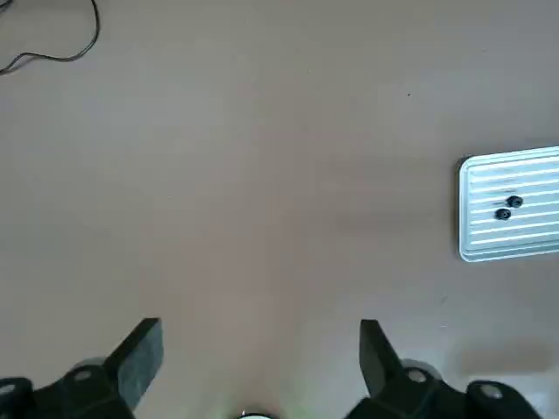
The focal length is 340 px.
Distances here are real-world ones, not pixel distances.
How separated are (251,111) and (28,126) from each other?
1.258 feet

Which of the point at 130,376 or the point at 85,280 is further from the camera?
the point at 85,280

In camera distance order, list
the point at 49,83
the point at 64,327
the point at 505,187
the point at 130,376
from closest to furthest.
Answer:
the point at 130,376 → the point at 49,83 → the point at 505,187 → the point at 64,327

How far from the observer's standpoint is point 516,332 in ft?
2.23

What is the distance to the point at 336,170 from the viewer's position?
23.84 inches

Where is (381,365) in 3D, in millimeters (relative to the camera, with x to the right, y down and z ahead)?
(32, 50, 106)

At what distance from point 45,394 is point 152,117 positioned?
0.55 meters

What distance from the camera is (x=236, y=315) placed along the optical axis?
662 millimetres

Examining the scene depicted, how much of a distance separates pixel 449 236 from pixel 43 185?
2.448 ft

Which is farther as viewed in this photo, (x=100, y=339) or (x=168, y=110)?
(x=100, y=339)

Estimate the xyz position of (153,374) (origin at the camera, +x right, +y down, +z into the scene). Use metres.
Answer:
(-0.049, 0.065, 0.131)

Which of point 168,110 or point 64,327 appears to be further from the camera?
point 64,327

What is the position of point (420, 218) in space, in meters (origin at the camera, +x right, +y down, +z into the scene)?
(0.261, 0.017, 0.627)

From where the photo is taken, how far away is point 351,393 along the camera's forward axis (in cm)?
70.4

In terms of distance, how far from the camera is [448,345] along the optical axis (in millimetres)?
684

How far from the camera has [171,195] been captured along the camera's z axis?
0.61 m

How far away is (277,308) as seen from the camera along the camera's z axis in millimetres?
661

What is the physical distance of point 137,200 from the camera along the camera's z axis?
0.61m

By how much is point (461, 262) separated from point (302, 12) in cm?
53.2

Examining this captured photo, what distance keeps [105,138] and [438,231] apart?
623 mm

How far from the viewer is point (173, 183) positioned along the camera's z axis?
0.60 metres

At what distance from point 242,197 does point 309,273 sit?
0.633 feet

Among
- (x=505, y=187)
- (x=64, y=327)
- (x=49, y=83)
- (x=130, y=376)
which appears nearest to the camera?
(x=130, y=376)
